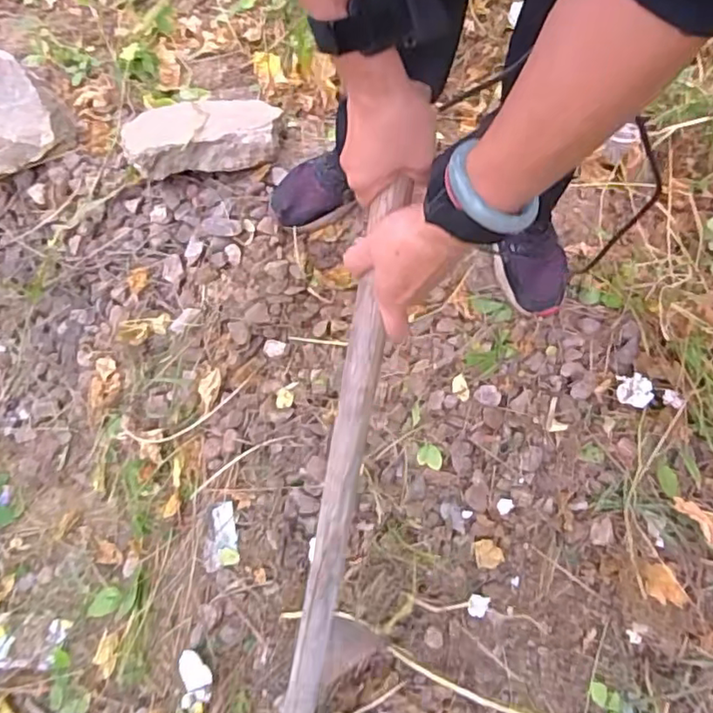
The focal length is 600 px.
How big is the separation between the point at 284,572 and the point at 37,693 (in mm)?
312

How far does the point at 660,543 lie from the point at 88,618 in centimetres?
70.8

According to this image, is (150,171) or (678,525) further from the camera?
(150,171)

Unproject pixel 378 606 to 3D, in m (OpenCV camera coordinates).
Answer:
(0.028, 0.298, 0.740)

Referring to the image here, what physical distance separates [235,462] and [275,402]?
96 mm

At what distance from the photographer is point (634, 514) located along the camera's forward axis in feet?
2.310

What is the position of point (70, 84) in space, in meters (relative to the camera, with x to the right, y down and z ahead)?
(-0.524, -0.502, 1.095)

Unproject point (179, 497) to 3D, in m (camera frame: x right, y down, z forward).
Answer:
(-0.230, 0.182, 0.811)

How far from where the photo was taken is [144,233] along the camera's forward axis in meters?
0.858

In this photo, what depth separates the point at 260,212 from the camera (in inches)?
33.14

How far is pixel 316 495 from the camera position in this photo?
2.575 feet

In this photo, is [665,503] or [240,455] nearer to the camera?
[665,503]

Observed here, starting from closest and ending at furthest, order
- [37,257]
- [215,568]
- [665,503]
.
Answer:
[665,503]
[215,568]
[37,257]

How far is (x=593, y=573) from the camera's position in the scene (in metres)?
0.745

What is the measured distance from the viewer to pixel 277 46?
110.3 cm

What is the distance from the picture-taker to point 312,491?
785 mm

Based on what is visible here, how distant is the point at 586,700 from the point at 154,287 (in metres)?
0.759

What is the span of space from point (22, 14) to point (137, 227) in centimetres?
68.6

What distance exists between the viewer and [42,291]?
0.868 m

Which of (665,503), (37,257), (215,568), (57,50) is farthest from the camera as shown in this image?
(57,50)

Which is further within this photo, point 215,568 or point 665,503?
point 215,568

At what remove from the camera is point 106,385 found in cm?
86.4

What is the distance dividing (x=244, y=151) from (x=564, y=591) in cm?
72.0
